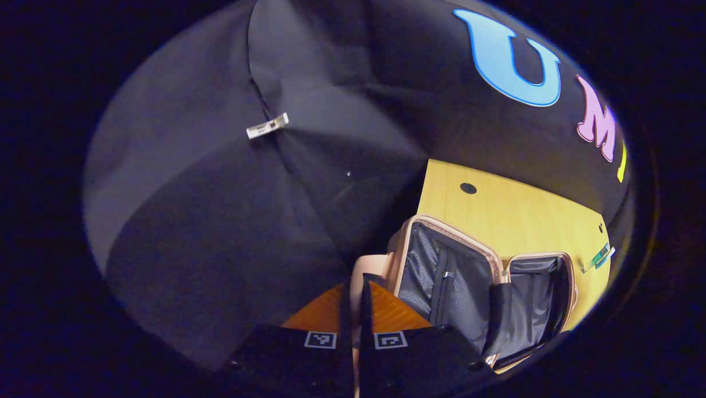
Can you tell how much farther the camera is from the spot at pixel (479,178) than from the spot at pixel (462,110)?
13.0 centimeters
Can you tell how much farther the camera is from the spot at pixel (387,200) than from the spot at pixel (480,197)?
17.3 centimeters
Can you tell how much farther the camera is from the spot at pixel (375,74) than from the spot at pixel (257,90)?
5.0 centimeters
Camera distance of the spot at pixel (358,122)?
47.4 centimeters
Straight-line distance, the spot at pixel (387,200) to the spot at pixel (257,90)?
53.8 centimeters
